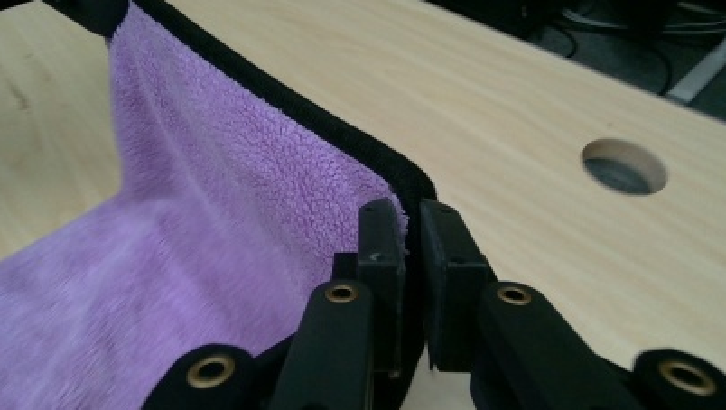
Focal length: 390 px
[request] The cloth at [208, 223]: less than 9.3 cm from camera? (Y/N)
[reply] N
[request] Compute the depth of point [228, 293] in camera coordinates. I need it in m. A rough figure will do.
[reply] about 0.19 m
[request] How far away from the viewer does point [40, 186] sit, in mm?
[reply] about 254 mm
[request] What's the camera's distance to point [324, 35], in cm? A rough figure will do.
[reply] about 36 cm
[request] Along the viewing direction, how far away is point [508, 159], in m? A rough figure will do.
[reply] about 0.25 m
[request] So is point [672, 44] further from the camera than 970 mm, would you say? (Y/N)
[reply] Y
